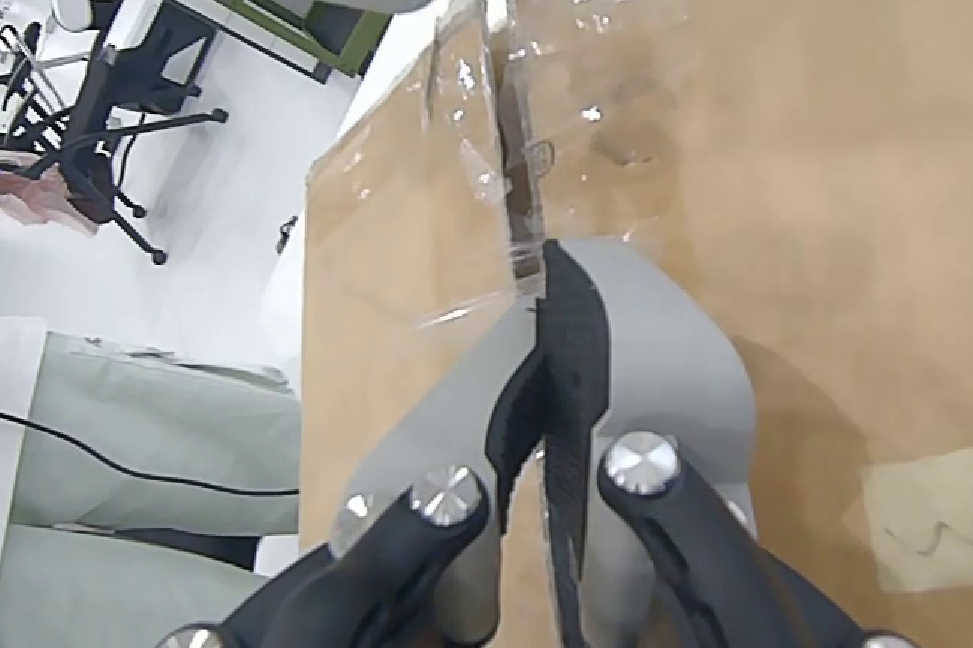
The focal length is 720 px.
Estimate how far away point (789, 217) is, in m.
0.128
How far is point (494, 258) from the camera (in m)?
0.178
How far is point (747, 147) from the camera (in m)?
0.137
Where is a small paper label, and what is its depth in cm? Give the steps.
Position in the image: (946, 518)
Edge pixels: (932, 457), (956, 586)
Apparent span = √((956 - 932)² + (586 - 457)²) = 131 px
Real span ≈ 1.8 cm
Depth = focal length · real span / apparent span = 720 · 1.8 / 131 = 9.9 cm
